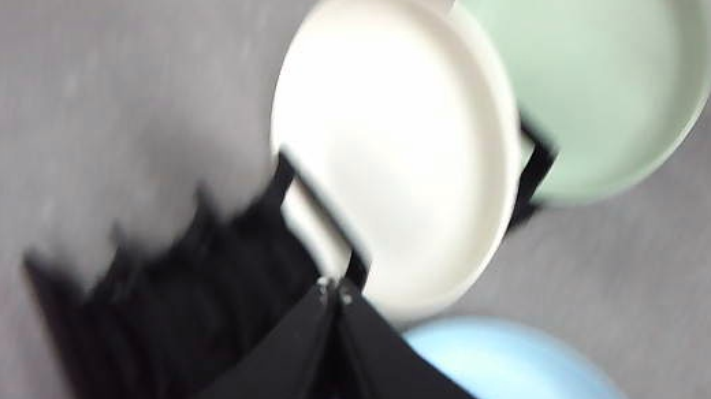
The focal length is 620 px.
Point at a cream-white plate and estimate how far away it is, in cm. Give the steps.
Location: (401, 140)
Endpoints: (318, 1), (489, 260)
Apparent size = sqrt((489 - 318)^2 + (260 - 1)^2) = 310 px
Actual size ≈ 18.9 cm
Distance from the camera = focal length * actual size / apparent size = 620 * 18.9 / 310 = 37.8 cm
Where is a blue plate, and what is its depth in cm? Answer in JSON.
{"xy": [516, 372], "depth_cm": 40.5}
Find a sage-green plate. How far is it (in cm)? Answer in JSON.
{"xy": [598, 44], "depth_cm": 43.4}
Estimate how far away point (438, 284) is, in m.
0.367
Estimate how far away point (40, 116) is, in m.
0.523
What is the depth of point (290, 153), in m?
0.426
